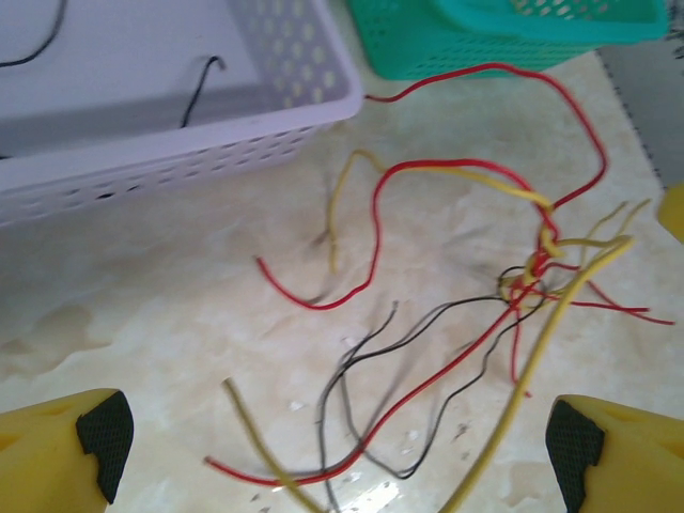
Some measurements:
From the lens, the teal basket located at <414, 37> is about 27.2 cm away.
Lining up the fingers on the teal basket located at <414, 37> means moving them 4.9 cm to the right and 8.3 cm up.
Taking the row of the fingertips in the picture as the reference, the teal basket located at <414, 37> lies above it.
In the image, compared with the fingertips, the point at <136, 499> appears lower.
